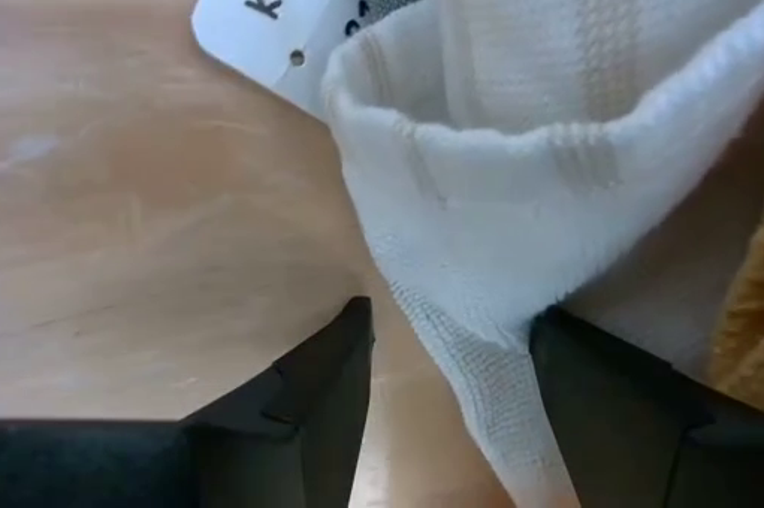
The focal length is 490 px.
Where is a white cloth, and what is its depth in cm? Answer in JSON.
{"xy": [541, 99], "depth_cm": 8.0}
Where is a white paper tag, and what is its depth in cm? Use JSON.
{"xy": [275, 15], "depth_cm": 9.4}
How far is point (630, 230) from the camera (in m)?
0.08
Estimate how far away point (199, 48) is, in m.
0.09
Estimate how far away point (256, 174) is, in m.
0.10
